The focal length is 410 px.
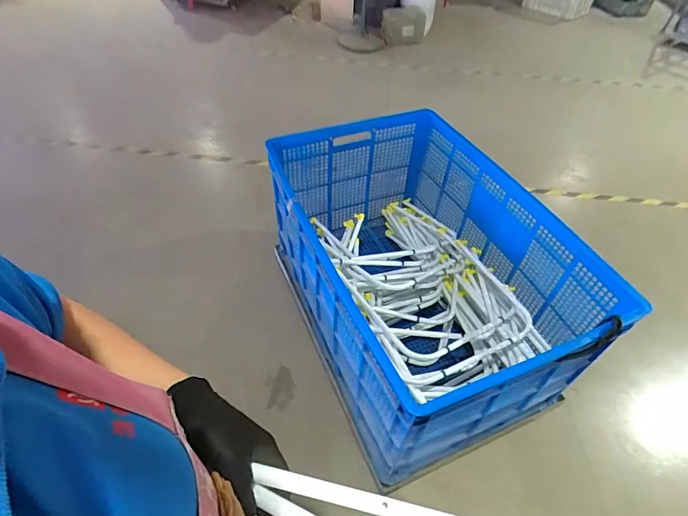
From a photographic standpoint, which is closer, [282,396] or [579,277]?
[579,277]

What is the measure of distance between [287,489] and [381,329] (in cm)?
86.6

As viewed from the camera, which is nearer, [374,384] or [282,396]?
[374,384]

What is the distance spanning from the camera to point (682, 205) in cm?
228.3

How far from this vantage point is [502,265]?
4.774 feet

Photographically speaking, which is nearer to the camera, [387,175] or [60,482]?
[60,482]

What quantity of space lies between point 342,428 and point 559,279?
0.888 meters

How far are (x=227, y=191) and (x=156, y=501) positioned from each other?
2.071 meters

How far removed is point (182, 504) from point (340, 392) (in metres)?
1.182

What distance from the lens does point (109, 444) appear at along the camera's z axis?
8.01 inches

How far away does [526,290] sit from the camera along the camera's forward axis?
4.537ft

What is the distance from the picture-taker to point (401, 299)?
1.508 meters

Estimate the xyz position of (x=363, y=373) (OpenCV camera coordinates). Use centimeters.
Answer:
(5.1, 30.6, 108.0)

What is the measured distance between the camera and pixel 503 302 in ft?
4.439

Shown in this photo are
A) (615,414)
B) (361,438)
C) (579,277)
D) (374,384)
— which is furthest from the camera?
(615,414)

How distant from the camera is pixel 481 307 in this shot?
144.9 cm

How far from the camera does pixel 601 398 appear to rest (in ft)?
5.191

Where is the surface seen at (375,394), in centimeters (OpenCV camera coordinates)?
(8.2, 35.1, 104.1)

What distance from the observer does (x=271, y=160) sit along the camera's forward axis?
1.450 m

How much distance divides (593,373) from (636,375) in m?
0.190

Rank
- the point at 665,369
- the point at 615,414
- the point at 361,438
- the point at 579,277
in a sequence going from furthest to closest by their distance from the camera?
the point at 665,369, the point at 615,414, the point at 361,438, the point at 579,277

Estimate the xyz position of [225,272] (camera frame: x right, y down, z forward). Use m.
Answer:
(-0.599, 0.075, 2.058)

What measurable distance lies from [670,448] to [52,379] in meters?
1.958
